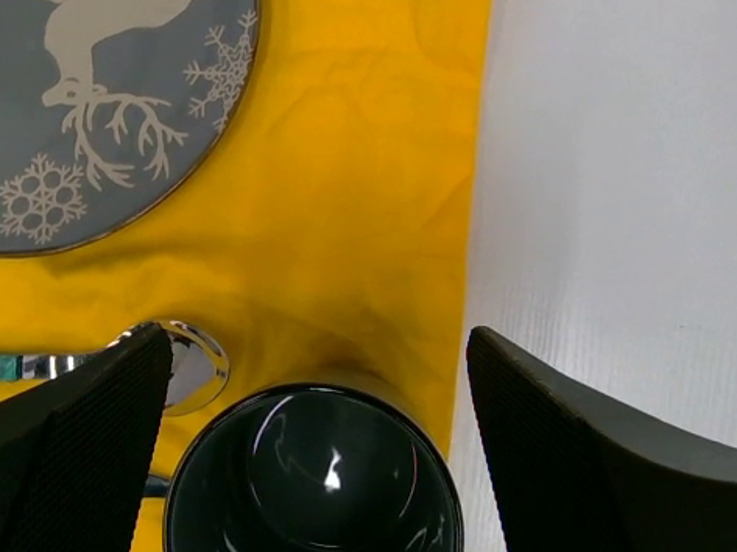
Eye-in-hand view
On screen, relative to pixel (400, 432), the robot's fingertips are higher.
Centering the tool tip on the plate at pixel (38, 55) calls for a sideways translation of 13.0 cm to the left.
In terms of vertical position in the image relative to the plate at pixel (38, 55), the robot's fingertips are further down.
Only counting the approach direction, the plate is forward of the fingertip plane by 17.0 cm.
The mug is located 13.7 cm from the end effector's fingertips.
